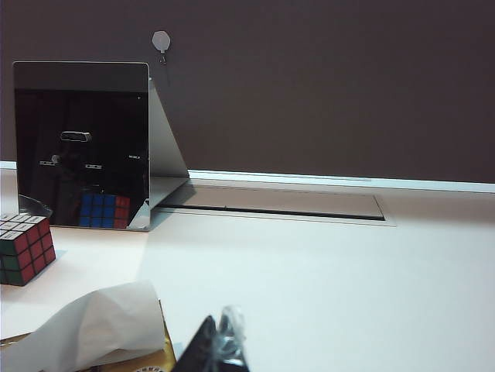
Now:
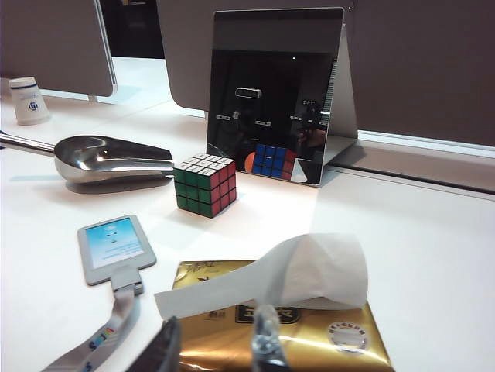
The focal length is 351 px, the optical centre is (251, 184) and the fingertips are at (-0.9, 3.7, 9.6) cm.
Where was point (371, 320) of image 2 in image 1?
[172, 357]
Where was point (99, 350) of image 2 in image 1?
out of view
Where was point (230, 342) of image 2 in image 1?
out of view
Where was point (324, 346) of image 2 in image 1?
out of view
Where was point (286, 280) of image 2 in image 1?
[79, 341]
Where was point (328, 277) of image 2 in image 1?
[122, 328]
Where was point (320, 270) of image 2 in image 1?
[114, 324]
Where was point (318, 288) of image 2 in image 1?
[114, 342]
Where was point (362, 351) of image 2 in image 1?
out of view
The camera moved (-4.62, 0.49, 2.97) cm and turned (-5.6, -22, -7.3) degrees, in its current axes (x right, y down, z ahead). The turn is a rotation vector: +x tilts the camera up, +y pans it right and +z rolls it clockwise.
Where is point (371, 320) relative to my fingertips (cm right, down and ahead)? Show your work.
Match in image 1: (172, 357)
Lens distortion: small
Corrected for the turn = (172, 357) rotated by (5.6, 22, 7.3) degrees = (291, 311)
Shift in x = 291 − 371 = -80 px
Pixels from centre = 291 − 251 = 40 px
Depth = (focal length × move right − pixels from centre × move ahead) / shift = (351 × (-4.62) − 40 × 2.97) / (-80) = (-1621.62 − 118.8) / (-80) = -1740.42 / (-80) = 21.8 cm
Right of the camera ≈ 7.4 cm
Down from the camera ≈ 8.3 cm
From the fingertips = (right, down, depth) − fingertips = (7.4, 8.3, 21.8) − (-0.9, 3.7, 9.6) = (8.3, 4.6, 12.2) cm
Between the fingers? no
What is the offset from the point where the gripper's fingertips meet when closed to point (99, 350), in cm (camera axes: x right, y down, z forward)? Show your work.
Match in image 1: out of view, so can't triangulate
Estimated depth ≈ 25.9 cm
Right of the camera = (x − centre x) × depth / focal length = (99 − 251) × 25.9 / 351 = -11.2 cm
Down from the camera = (y − centre y) × depth / focal length = (350 − 184) × 25.9 / 351 = 12.2 cm
From the fingertips = (right, down, depth) − fingertips = (-11.2, 12.2, 25.9) − (-0.9, 3.7, 9.6) = (-10.3, 8.5, 16.3) cm
Between the fingers? no
